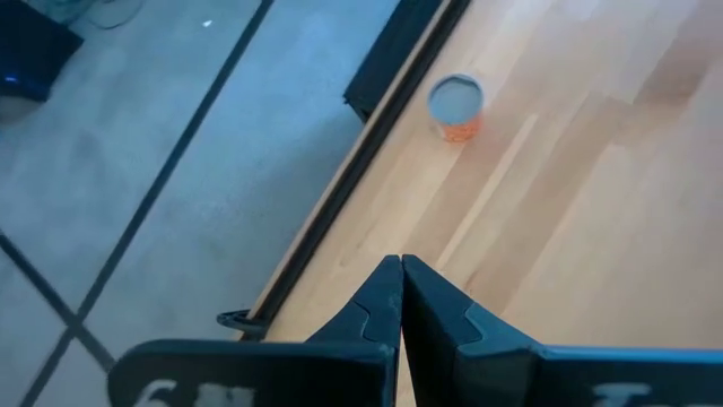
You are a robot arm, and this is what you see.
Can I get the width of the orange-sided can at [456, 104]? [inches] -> About 2.4 inches across.
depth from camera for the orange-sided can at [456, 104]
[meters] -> It's roughly 0.432 meters from the lens.
